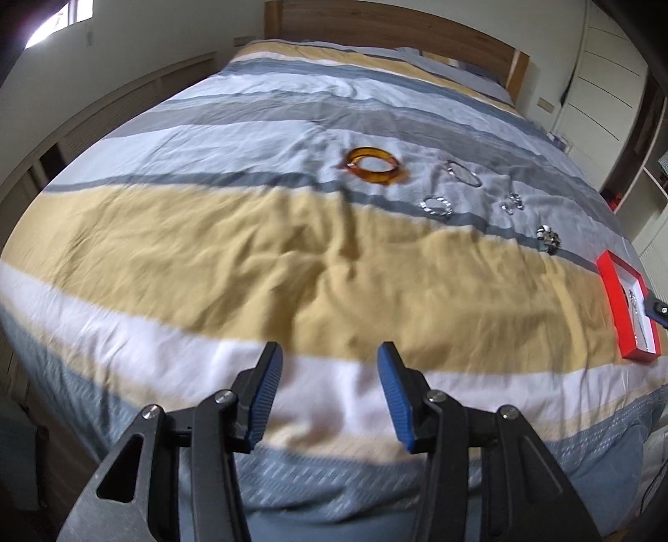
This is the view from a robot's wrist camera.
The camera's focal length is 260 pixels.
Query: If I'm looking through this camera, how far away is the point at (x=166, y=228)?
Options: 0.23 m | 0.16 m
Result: 0.23 m
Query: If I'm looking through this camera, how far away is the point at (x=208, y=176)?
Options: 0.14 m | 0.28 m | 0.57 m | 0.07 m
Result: 0.28 m
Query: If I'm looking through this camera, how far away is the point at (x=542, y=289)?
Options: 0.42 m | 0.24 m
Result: 0.24 m
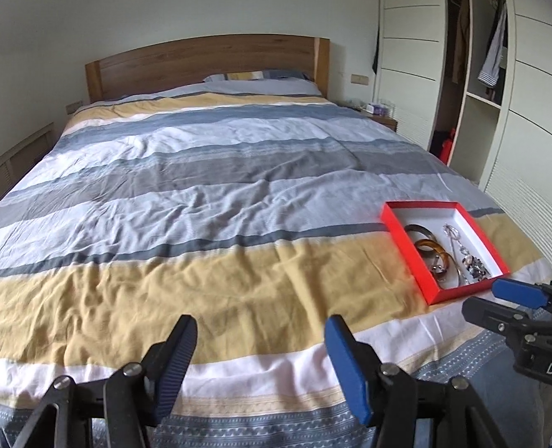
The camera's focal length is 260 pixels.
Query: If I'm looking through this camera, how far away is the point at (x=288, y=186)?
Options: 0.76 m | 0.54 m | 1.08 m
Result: 0.54 m
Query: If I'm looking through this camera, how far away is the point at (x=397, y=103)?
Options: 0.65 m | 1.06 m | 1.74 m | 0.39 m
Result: 1.74 m
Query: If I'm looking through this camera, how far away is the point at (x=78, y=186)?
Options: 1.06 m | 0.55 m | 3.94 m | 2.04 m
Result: 0.55 m
